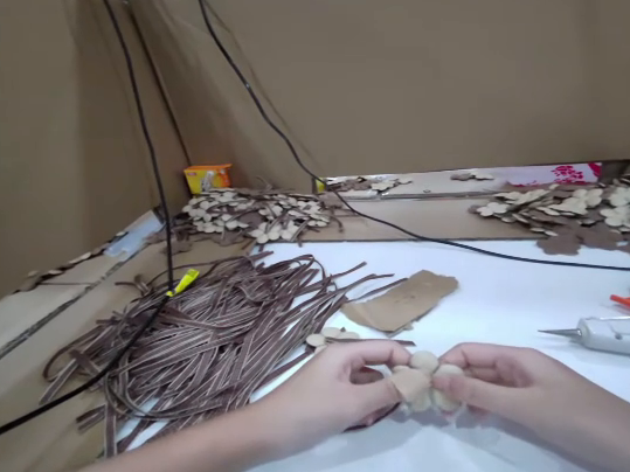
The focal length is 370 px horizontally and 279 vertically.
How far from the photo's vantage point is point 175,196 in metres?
0.64

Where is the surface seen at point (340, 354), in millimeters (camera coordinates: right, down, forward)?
(16, 102, 239)

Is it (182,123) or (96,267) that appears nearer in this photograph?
(96,267)

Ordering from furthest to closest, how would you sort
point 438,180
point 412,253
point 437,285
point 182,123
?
1. point 438,180
2. point 182,123
3. point 412,253
4. point 437,285

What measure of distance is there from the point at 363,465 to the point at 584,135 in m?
0.61

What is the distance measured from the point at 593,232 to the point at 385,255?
251mm

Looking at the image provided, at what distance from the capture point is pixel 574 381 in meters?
0.20

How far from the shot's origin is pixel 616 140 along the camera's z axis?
1.714 ft

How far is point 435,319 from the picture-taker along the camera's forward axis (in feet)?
1.13

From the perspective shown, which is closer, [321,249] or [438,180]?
[321,249]

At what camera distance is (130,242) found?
0.60m

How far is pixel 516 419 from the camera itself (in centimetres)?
19.6

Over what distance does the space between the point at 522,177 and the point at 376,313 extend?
468 millimetres

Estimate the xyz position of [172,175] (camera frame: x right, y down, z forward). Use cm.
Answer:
(-24.6, -13.8, 63.8)

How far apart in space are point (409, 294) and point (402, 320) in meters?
0.04

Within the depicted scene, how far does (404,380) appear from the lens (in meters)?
0.23

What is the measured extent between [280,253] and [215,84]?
350mm

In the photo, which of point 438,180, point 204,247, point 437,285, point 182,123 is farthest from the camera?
point 438,180

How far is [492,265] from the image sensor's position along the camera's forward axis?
16.33 inches

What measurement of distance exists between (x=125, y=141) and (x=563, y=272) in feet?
2.01

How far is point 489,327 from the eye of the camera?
328 millimetres

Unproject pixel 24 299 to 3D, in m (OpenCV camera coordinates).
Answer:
(-0.391, 0.114, 0.498)

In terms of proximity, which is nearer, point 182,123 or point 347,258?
point 347,258
